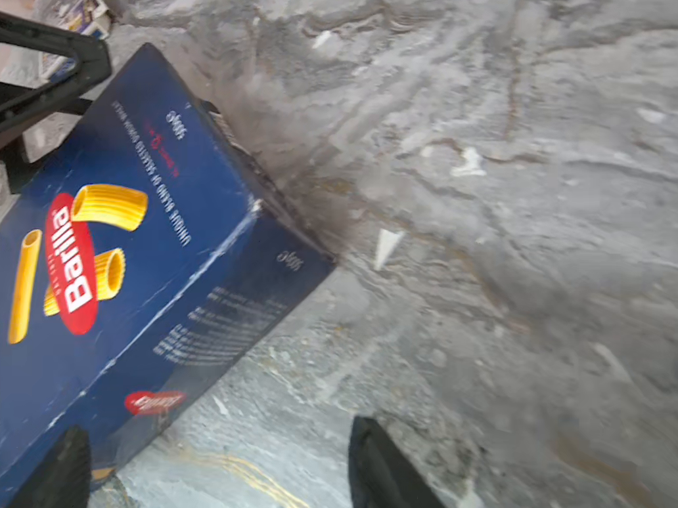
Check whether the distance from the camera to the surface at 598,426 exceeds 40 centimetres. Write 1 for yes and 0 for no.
0

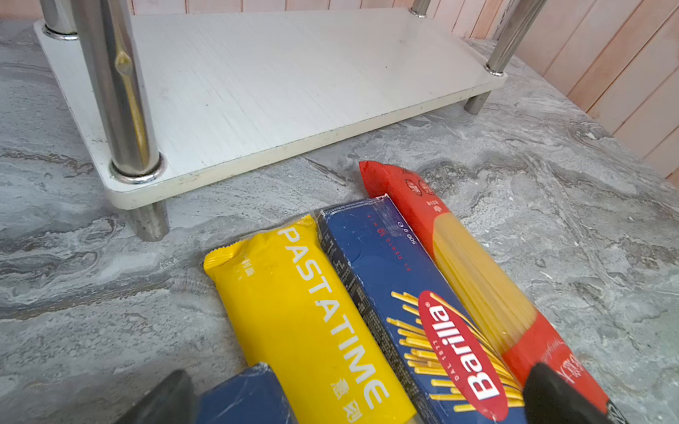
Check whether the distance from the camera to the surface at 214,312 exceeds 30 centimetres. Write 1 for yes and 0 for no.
0

